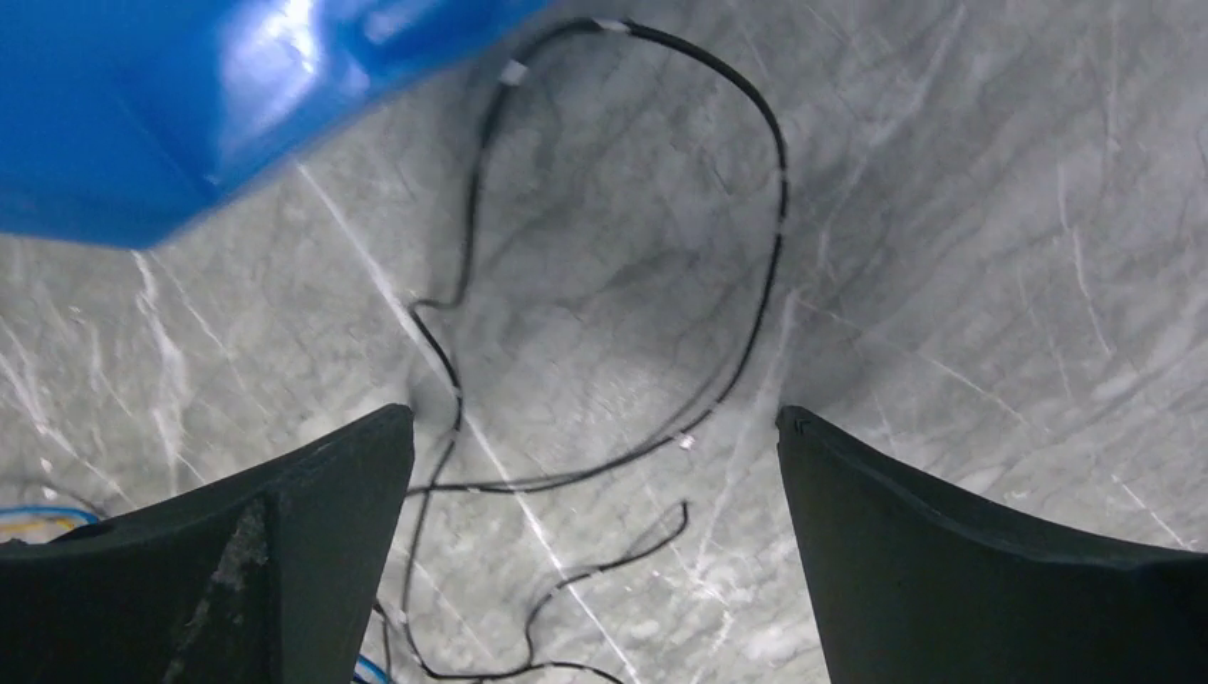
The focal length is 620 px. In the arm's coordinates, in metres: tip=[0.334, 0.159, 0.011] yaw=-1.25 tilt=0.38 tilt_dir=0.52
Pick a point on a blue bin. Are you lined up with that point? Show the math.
Blue bin: at (165, 93)
Spot straight below the gripper: (593, 408)
Error right in the image: about -0.039 m
Error up in the image: about 0.079 m
Image right, in the arm's axes = (cos(yaw), sin(yaw)) = (cos(-1.25), sin(-1.25)) = (0.315, -0.949)
Image up, in the arm's axes = (-sin(yaw), cos(yaw)) = (0.949, 0.315)
Move = error right * image right + error up * image up = -0.039 * (0.315, -0.949) + 0.079 * (0.949, 0.315) = (0.063, 0.062) m
Target = tip + move = (0.334, 0.159) + (0.063, 0.062) = (0.397, 0.221) m
Distance to move = sqrt(0.063^2 + 0.062^2) = 0.088 m
Lined up (within 0.02 m)? 0.088 >= 0.02, so no
